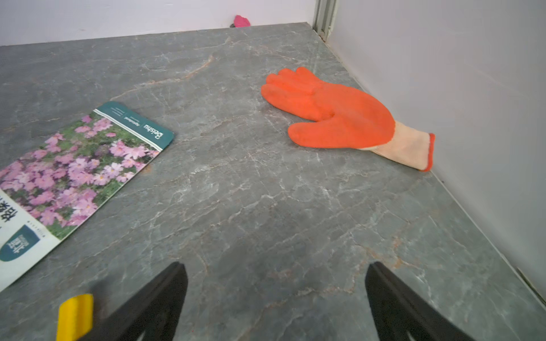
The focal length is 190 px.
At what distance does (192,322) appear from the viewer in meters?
0.137

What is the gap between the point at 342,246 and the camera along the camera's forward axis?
170 millimetres

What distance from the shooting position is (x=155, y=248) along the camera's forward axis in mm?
162

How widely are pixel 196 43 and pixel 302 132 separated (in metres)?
0.284

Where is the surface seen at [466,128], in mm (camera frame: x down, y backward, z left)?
(-40, -221, -222)

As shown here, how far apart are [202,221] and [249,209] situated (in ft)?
0.146

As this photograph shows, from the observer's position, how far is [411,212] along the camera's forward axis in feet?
0.624

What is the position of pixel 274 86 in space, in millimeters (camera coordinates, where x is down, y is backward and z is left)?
(-101, -261, 0)

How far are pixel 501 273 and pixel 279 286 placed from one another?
191mm

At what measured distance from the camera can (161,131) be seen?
0.741ft

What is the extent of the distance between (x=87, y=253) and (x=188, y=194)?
86 mm

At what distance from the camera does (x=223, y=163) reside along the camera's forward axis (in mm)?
212

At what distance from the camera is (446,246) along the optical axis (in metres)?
0.174

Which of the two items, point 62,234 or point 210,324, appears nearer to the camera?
point 210,324

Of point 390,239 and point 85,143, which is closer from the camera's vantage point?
point 390,239

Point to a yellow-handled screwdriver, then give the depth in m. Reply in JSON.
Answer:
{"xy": [75, 316], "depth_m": 0.125}

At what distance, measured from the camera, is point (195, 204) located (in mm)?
185

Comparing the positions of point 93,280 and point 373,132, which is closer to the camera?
point 93,280
